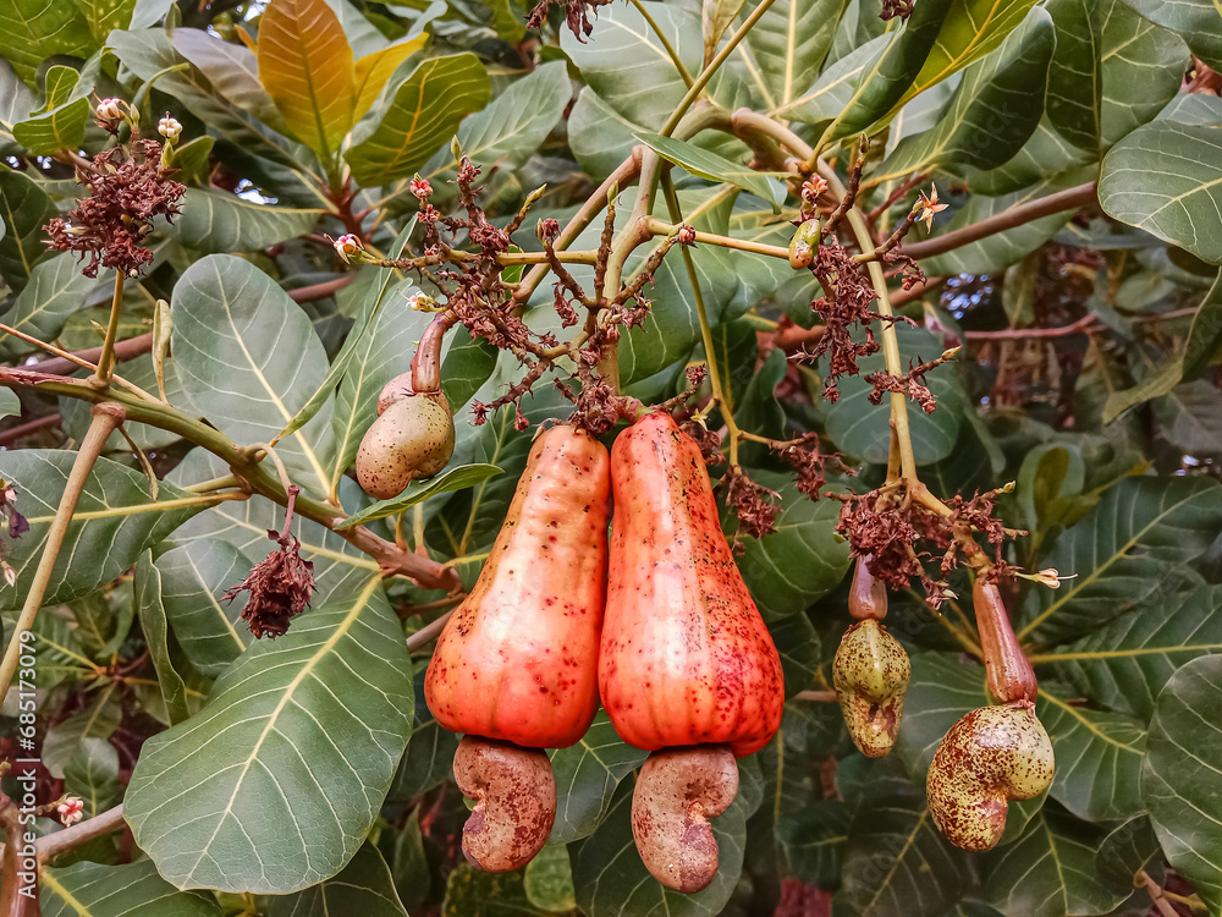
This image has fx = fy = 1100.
Looking at this photo, what's the depth of the kidney-shaped cashew nut at (682, 812)? Answer in mm. Answer in a sentence.
Answer: The kidney-shaped cashew nut at (682, 812) sits about 240 mm away.
Tell which is farther away: the brown dried inflorescence at (920, 536) or the spot at pixel (825, 569). Answer in a sentence.
Answer: The spot at pixel (825, 569) is the more distant one.
Is distance camera to the speckled cashew apple skin at (680, 607) smaller than 200 mm?
Answer: No
